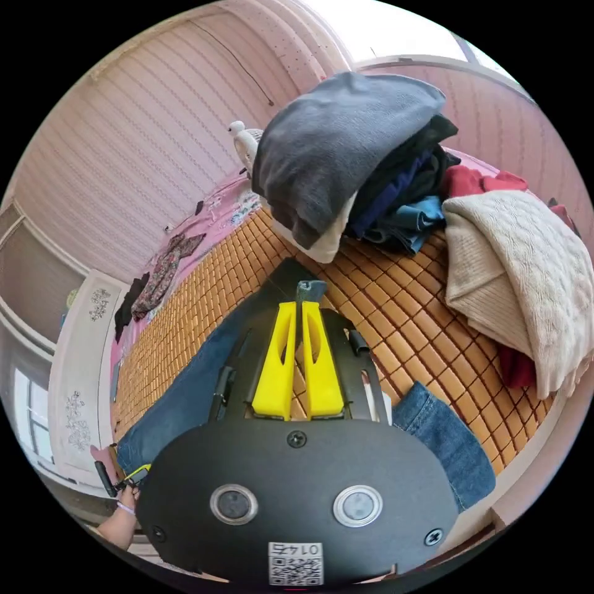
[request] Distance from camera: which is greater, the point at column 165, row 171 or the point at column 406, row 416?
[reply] the point at column 165, row 171
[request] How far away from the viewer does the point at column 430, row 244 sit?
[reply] approximately 9.7 inches
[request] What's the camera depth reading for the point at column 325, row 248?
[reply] approximately 7.8 inches
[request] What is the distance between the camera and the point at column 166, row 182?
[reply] approximately 43.3 inches
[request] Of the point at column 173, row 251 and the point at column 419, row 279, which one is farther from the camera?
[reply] the point at column 173, row 251
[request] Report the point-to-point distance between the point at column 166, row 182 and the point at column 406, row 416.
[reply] approximately 82.2 inches
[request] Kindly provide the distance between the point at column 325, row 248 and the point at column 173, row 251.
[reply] approximately 41.3 inches
